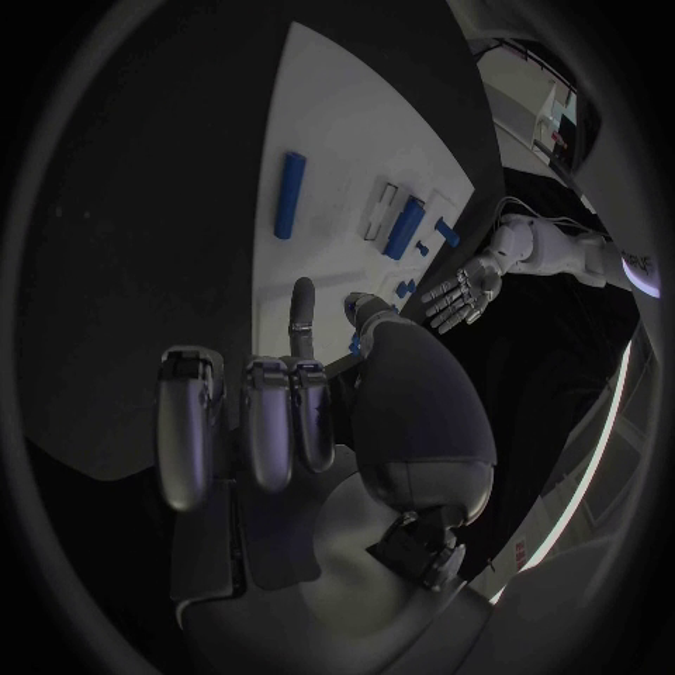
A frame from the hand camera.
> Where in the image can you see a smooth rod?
(291, 193)
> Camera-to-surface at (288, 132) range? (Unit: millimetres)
93
